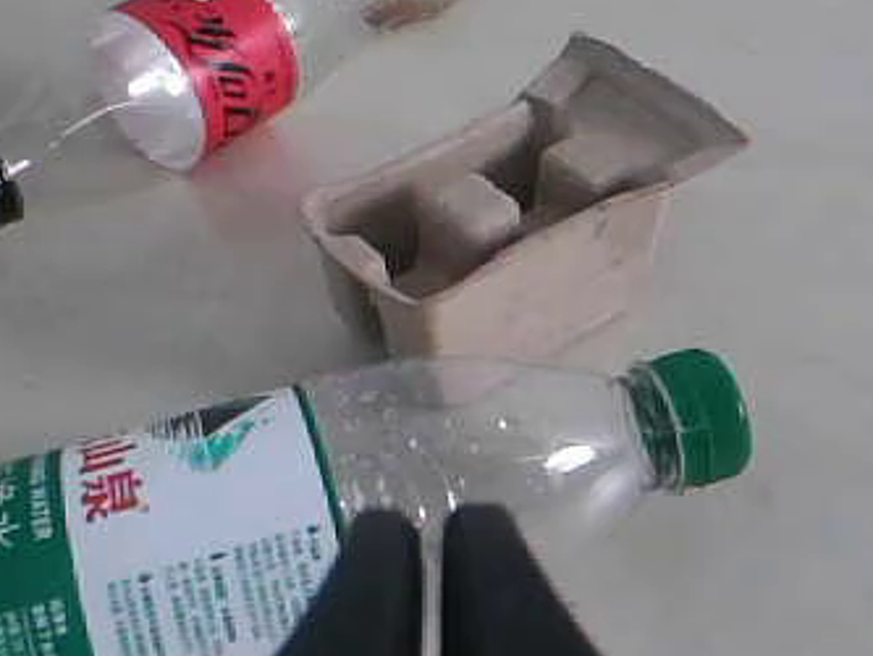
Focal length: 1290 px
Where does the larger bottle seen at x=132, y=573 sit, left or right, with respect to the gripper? The larger bottle seen at x=132, y=573? left.
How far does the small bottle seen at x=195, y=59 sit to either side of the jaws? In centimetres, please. It's 7.8 cm to the left.
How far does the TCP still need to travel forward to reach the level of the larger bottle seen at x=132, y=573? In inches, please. About 4.8 in.
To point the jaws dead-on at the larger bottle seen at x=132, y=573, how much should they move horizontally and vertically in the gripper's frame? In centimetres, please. The gripper should go 6.0 cm to the left and 7.9 cm down.
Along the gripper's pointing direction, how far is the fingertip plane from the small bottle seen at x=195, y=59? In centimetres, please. The small bottle seen at x=195, y=59 is 33.1 cm ahead.
